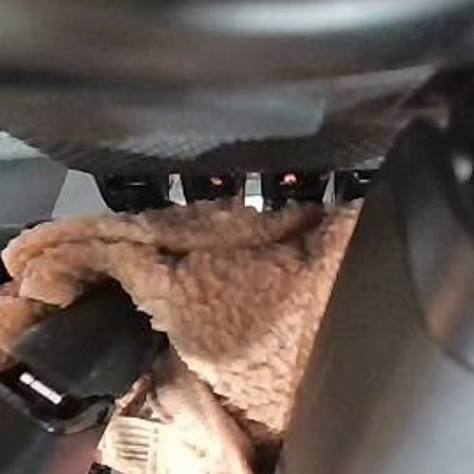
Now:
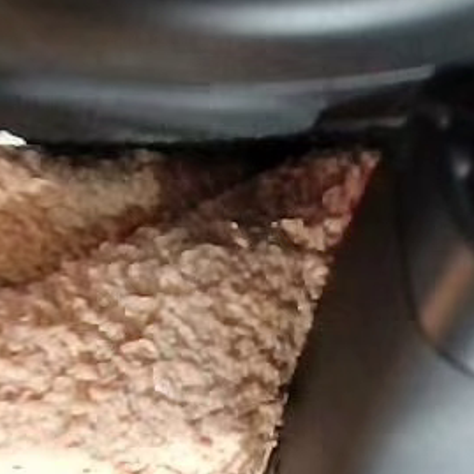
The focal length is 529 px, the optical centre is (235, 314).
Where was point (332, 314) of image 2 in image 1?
on the gripper
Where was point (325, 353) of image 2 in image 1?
on the gripper
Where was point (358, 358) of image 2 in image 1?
on the gripper
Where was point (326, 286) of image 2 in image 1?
on the gripper
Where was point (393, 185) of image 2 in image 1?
on the gripper
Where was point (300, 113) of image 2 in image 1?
on the gripper
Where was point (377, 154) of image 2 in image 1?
on the gripper
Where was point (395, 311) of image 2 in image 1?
on the gripper
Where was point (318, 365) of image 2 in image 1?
on the gripper
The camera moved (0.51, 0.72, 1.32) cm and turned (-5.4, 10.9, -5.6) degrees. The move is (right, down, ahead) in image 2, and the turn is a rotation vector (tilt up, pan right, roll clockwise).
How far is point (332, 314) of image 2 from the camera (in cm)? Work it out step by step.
In image 1: it moves with the camera, so can't triangulate
Estimated depth ~ 7.0 cm
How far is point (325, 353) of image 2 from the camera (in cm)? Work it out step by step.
In image 1: it moves with the camera, so can't triangulate
Estimated depth ~ 7.1 cm
